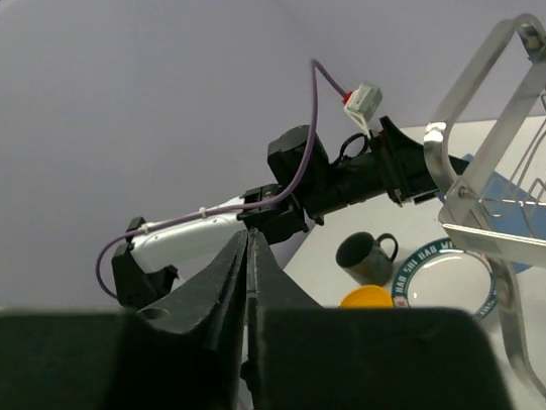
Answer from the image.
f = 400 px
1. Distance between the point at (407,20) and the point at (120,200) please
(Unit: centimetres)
75.7 centimeters
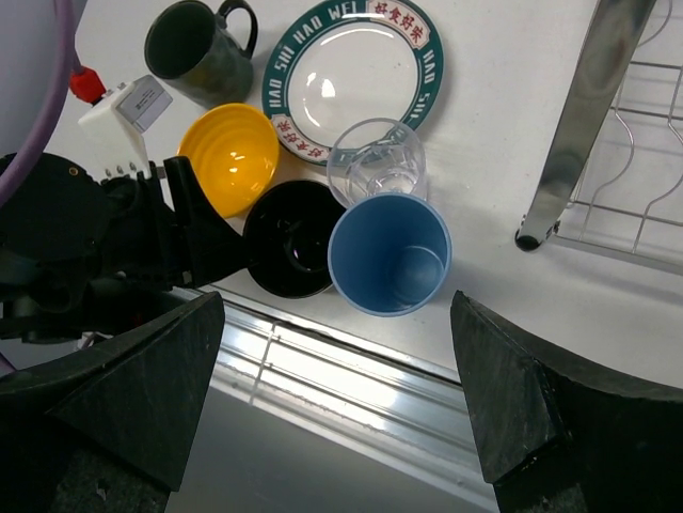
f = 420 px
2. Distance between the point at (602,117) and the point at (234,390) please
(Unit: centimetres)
40.7 centimeters
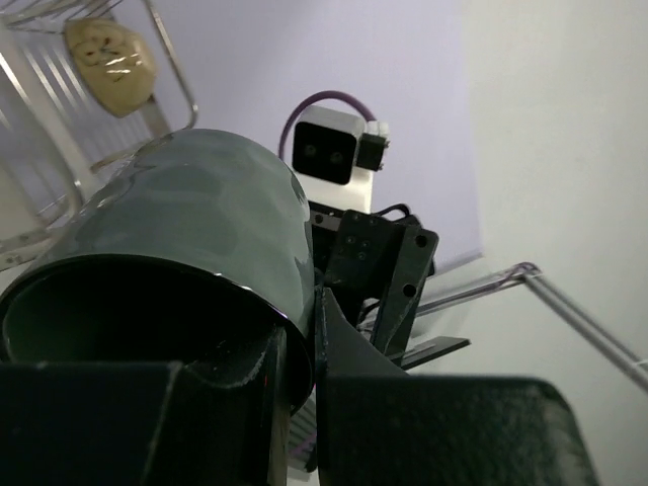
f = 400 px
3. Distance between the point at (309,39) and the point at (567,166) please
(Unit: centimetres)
66.6 centimeters
